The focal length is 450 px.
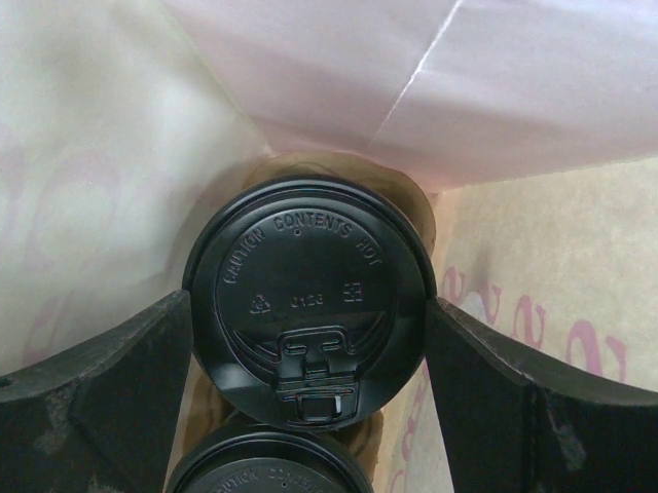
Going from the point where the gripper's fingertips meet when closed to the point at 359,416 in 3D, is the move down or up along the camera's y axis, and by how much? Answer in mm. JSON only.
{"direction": "down", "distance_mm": 34}

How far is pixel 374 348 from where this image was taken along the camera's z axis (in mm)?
141

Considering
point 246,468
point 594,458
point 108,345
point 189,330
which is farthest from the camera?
point 246,468

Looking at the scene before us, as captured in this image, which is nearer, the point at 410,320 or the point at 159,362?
the point at 159,362

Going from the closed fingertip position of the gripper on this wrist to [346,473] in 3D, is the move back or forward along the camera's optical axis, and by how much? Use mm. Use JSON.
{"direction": "forward", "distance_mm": 19}

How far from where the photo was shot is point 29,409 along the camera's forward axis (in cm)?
6.0

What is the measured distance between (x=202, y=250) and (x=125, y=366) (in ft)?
0.168

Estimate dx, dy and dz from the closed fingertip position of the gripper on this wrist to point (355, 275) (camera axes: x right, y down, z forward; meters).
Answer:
(0.015, -0.011, -0.009)

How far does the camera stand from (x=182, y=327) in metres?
0.130

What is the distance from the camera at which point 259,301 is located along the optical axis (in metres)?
0.141

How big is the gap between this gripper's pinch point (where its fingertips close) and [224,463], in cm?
6.7

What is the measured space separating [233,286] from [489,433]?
8.4 cm

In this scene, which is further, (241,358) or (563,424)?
(241,358)

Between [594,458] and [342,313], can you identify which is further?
[342,313]

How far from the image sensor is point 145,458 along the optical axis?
10.2 centimetres

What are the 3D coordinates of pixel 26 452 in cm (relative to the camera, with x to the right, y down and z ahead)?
(-4.2, 2.9, 6.0)

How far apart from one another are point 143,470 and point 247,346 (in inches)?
1.90

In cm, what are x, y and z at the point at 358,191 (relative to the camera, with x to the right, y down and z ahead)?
(0.9, -1.7, 13.5)

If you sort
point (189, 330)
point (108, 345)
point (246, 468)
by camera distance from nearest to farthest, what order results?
point (108, 345) < point (189, 330) < point (246, 468)

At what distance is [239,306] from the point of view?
5.54 inches

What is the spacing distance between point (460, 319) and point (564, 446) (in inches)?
2.19

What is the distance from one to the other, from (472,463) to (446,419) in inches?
0.78

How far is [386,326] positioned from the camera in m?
0.141

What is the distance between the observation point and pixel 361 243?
0.139 meters

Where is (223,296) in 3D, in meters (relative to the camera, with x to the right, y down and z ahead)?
(-0.034, 0.016, 0.140)

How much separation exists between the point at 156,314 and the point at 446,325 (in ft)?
0.256

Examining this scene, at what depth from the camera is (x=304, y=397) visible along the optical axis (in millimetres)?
140
